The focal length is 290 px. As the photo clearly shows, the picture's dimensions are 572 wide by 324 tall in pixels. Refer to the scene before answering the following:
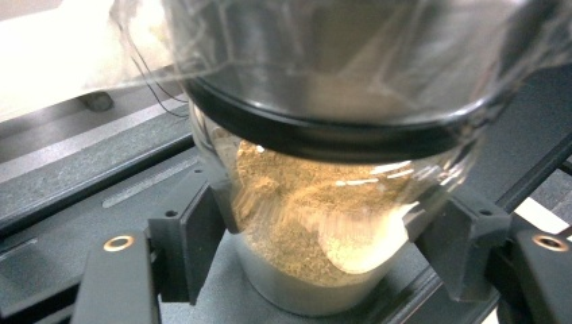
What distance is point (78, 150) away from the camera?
1.388 m

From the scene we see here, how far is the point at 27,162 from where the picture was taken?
1.342 metres

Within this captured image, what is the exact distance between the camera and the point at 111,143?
141.4 centimetres

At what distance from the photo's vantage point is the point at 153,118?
60.35 inches

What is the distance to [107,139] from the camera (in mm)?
1434

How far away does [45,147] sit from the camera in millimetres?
1409

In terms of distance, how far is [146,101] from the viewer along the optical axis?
1630 mm
